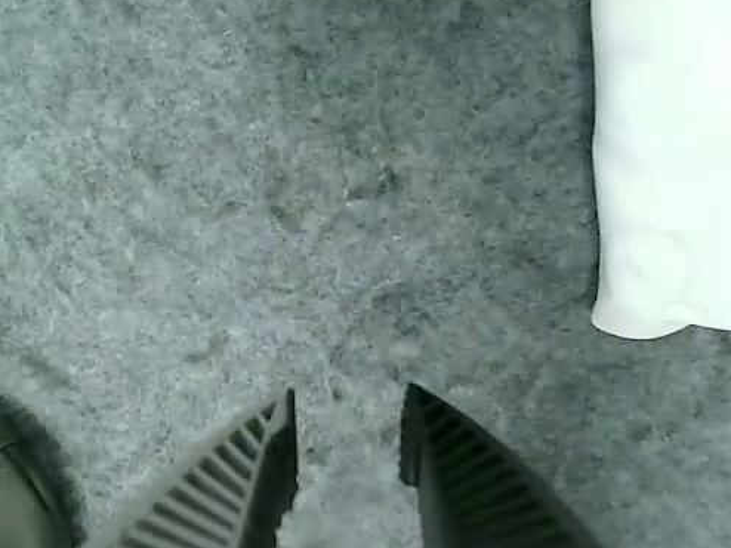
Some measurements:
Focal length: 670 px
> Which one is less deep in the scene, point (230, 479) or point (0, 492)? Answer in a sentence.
The closer one is point (230, 479).
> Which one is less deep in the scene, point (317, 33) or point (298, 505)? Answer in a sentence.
The closer one is point (317, 33).
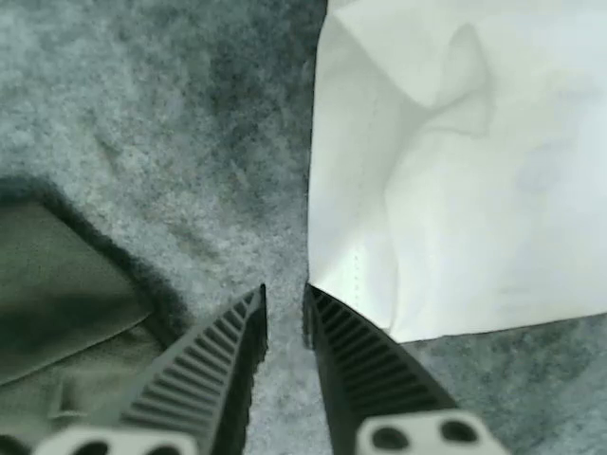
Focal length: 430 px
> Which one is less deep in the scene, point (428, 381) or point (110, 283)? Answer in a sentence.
The closer one is point (428, 381).
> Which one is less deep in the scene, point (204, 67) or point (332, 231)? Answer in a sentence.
The closer one is point (204, 67).
